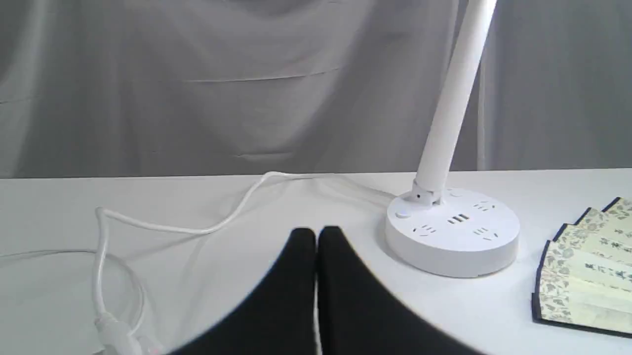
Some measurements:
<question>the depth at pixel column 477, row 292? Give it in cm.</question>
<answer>43 cm</answer>
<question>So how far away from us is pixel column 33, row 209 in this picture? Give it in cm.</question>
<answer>64 cm</answer>
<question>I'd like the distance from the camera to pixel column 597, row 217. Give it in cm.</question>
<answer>54 cm</answer>
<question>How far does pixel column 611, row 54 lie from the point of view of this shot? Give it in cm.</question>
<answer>130 cm</answer>
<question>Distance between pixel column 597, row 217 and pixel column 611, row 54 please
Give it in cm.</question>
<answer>100 cm</answer>
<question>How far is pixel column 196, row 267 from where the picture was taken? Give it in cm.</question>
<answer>49 cm</answer>
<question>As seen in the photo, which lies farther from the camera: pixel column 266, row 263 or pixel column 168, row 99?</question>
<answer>pixel column 168, row 99</answer>
